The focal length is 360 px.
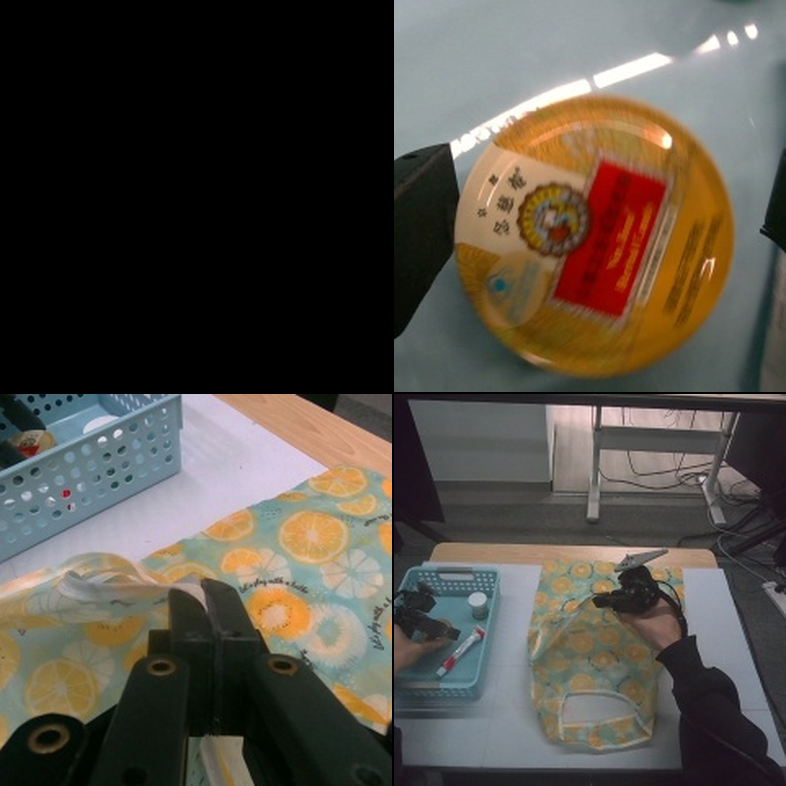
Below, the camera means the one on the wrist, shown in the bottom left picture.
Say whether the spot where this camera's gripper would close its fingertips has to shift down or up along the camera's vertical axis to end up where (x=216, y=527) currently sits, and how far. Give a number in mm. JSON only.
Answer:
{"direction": "up", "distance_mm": 60}

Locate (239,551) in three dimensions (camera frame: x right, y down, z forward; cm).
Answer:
(3.4, -3.1, 29.1)

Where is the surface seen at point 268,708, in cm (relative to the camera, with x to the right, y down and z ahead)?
(1.3, 2.1, 6.5)

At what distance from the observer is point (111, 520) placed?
33.0 cm

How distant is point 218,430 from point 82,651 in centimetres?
28.8

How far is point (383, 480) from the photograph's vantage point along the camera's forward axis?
32.2cm

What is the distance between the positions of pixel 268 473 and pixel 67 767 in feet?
1.13

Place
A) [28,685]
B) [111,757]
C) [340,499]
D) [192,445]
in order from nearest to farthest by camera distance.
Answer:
1. [111,757]
2. [28,685]
3. [340,499]
4. [192,445]

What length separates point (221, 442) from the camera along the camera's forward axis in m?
0.39

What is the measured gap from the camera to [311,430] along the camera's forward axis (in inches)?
16.49

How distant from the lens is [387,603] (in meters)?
0.26

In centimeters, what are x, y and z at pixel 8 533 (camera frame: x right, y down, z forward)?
(-15.9, -4.8, 28.9)

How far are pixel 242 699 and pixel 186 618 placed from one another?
0.96 inches

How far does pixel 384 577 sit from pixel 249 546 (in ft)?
0.33

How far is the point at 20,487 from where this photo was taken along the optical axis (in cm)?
26.6

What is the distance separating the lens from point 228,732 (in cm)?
8.3

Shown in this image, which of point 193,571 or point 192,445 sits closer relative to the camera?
point 193,571

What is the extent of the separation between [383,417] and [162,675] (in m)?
1.75

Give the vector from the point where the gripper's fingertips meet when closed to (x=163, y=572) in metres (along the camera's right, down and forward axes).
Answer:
(-0.026, -0.020, 0.169)

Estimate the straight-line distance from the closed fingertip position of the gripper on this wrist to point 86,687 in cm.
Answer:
15.5

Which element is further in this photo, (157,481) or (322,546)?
(157,481)

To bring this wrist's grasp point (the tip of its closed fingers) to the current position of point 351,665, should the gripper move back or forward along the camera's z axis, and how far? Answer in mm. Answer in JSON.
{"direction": "forward", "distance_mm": 122}

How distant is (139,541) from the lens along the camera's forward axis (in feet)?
1.03

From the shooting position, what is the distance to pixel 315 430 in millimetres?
418

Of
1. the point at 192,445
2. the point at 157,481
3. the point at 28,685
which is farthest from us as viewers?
the point at 192,445

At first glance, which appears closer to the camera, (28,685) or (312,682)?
(312,682)

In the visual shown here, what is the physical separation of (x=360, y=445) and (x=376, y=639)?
0.25 m
